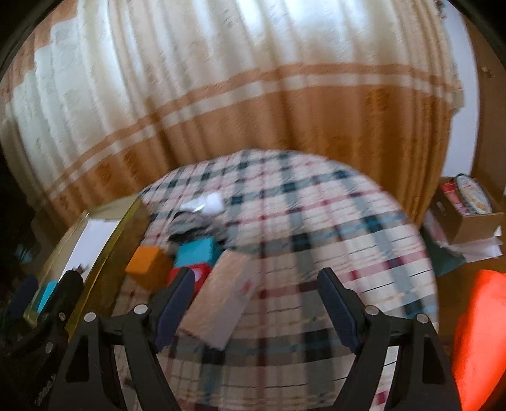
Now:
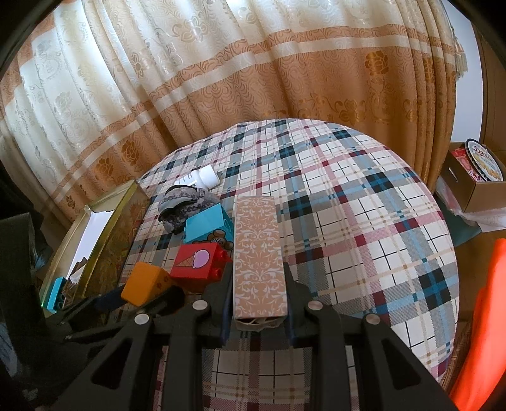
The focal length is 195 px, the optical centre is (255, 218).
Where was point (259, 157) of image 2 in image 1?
[263, 189]
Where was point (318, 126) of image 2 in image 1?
[319, 164]
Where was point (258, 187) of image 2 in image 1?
[261, 220]
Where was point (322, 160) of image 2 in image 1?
[322, 199]
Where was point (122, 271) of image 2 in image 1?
[123, 283]
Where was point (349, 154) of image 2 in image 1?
[347, 195]
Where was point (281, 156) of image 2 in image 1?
[284, 191]
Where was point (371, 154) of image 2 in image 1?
[367, 196]
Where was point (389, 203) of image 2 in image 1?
[381, 243]
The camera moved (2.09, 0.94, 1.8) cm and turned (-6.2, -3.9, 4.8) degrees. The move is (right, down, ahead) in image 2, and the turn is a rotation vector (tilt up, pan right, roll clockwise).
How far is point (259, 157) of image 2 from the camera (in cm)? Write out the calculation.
Match in image 1: (263, 189)
Lens distortion: small
Without the rotation = (263, 189) rotated by (6.2, 3.9, -4.8) degrees = (273, 166)
Parallax in x = 273 - 259 = 14 px
Pixels from centre = 273 - 255 = 18 px
Depth = (focal length × move right - pixels from centre × move ahead) / parallax = (195 × 2.09 - 18 × 1.8) / 14 = (407.55 - 32.4) / 14 = 375.15 / 14 = 26.8 cm
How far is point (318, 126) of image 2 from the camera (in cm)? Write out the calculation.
Match in image 1: (319, 164)
Lens distortion: too large to triangulate
Depth ≈ 26.5 cm
